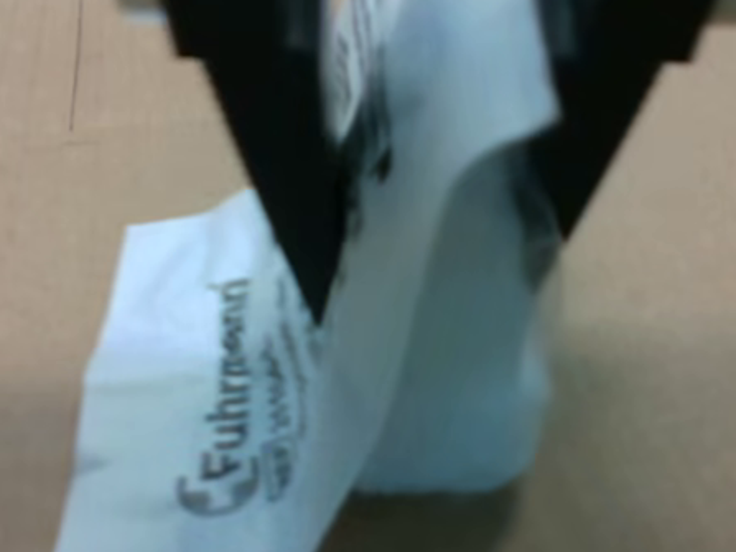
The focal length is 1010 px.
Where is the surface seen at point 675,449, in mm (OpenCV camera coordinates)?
(39, 22, 127)

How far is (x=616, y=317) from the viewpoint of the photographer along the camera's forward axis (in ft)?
0.483

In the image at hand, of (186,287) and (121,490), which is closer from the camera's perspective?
(121,490)

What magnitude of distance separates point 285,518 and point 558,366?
0.045 metres

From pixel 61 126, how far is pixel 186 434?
0.086 meters

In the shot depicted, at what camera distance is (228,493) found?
0.399 feet

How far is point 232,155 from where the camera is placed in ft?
0.602

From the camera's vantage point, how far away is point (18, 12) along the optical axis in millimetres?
233

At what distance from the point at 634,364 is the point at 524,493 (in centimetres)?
2.9

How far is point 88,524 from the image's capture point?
117mm

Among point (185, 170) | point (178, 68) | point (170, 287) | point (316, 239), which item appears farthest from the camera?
point (178, 68)

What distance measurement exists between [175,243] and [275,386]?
0.039 m

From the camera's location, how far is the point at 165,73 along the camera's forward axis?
0.686 feet

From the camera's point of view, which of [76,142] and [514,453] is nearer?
[514,453]

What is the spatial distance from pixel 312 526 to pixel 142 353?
4.1 centimetres

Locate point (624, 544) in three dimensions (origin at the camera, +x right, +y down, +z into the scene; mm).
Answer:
(29, 31, 115)

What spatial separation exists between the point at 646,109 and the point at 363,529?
11.4cm

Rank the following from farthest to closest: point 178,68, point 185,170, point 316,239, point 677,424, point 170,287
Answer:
point 178,68
point 185,170
point 170,287
point 677,424
point 316,239

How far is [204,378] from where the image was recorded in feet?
0.448

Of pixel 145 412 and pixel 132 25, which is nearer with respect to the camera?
pixel 145 412

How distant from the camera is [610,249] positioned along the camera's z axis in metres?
0.161

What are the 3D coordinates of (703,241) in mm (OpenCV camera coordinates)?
(54, -5, 163)

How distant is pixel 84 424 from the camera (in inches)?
5.11
